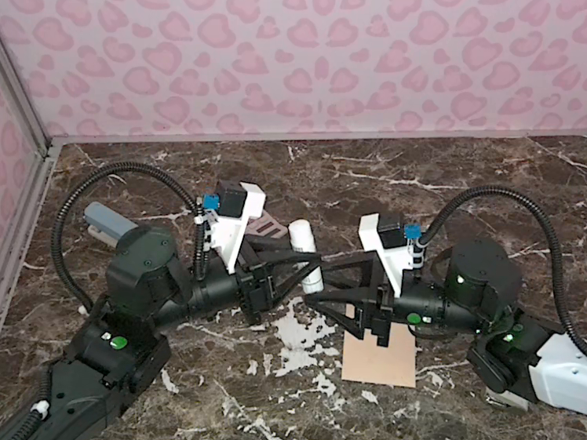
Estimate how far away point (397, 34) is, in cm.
108.9
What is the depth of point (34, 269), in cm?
103.2
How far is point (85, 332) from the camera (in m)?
0.577
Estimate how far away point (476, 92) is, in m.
1.186
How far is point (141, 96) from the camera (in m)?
1.191
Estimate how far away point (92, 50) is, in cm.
110.6
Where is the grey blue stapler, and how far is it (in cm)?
(107, 225), 103.0 cm
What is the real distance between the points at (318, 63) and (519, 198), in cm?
66.7
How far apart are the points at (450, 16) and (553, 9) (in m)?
0.184
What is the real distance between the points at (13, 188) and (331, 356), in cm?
72.3
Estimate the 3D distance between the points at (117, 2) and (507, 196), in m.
0.783
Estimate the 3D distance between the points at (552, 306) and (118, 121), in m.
0.908
